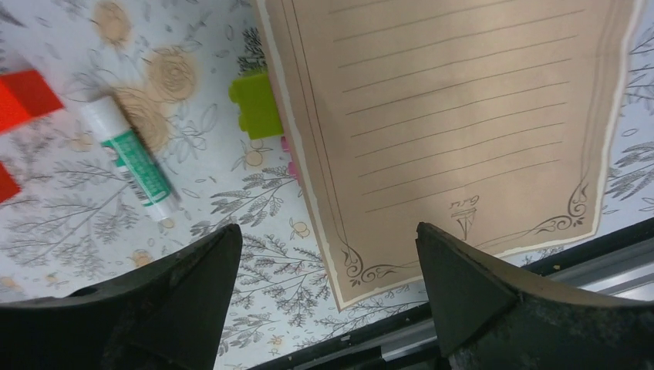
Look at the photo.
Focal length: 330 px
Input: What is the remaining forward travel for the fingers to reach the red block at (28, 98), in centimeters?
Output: 7.6 centimeters.
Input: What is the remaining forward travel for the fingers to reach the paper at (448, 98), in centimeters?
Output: 7.4 centimeters.
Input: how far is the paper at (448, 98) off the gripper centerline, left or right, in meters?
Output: Right: 0.066 meters.
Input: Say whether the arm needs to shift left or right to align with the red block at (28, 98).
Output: Left.
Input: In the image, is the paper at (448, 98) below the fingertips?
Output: No.
